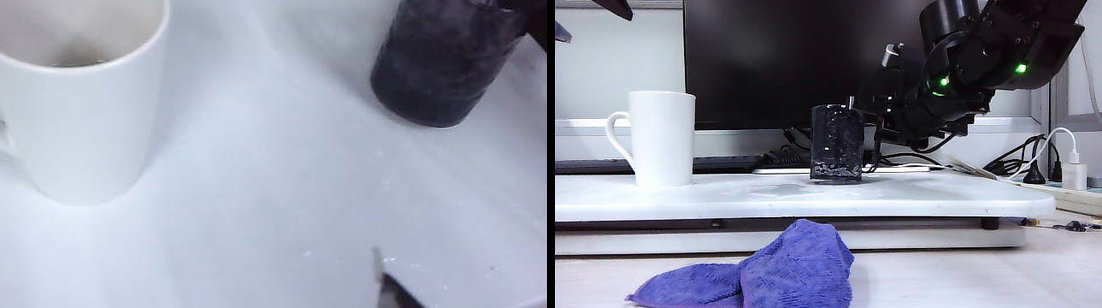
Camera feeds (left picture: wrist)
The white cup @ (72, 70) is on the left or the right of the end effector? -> left
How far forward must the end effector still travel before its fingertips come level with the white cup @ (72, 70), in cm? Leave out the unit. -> 11.4
